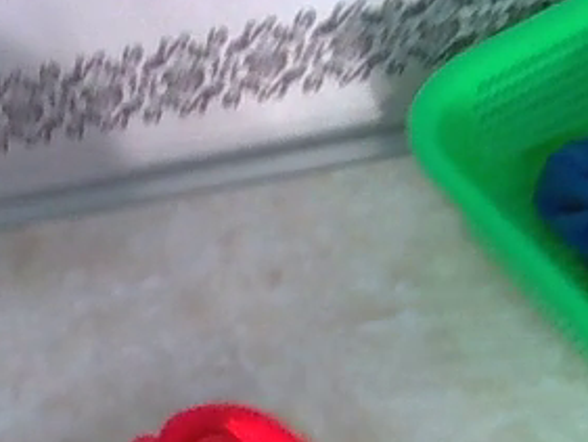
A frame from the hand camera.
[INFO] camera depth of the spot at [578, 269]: 51.8 cm
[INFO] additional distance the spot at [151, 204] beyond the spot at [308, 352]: 8.6 cm
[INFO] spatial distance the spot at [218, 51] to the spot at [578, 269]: 26.7 cm
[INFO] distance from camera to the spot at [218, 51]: 56.3 cm
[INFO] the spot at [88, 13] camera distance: 52.3 cm
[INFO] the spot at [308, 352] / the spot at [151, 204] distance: 17.1 cm
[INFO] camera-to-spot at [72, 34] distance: 53.2 cm
